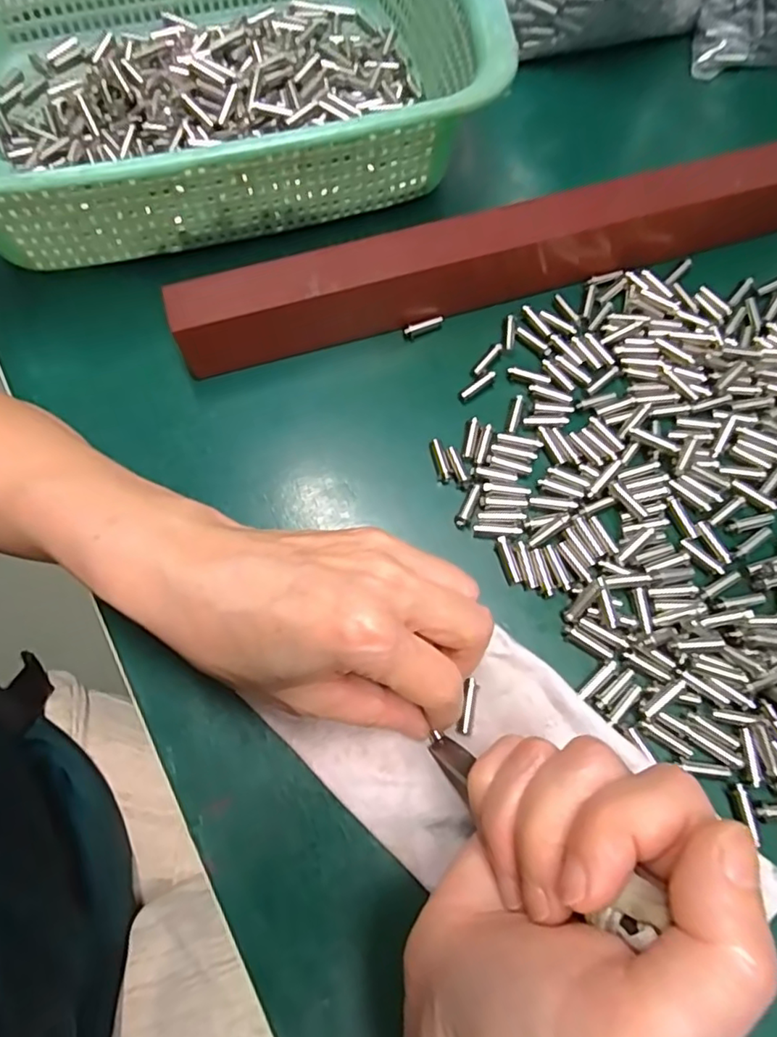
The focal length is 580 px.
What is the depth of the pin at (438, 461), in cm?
27.0
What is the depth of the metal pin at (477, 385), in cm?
28.3
